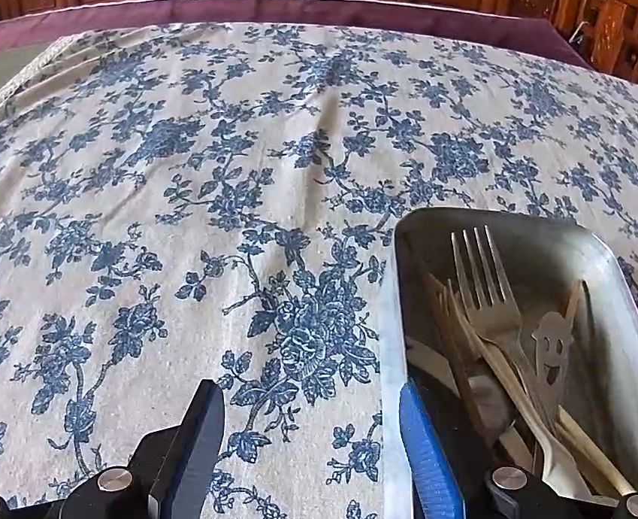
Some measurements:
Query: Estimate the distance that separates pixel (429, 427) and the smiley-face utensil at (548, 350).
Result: 0.123 meters.
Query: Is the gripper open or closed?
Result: Open
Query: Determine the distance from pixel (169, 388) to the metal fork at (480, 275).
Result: 0.160 meters.
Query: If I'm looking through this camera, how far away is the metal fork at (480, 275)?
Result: 0.219 meters.
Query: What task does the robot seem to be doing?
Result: Handling or sorting utensils
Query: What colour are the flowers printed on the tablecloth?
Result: The printed flowers are blue.
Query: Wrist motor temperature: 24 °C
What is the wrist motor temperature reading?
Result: 24 °C
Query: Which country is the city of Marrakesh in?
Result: Marrakesh is in Morocco.
